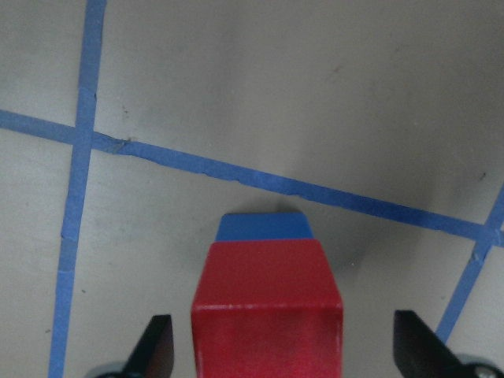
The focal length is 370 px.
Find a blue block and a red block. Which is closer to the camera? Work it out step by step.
Blue block: at (264, 226), depth ≈ 19.3 cm
Red block: at (268, 306), depth ≈ 11.9 cm
Compare the depths: 11.9 < 19.3
Closer: red block
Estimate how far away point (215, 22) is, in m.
0.182
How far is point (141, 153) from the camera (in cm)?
20.2
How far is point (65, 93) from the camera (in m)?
0.193
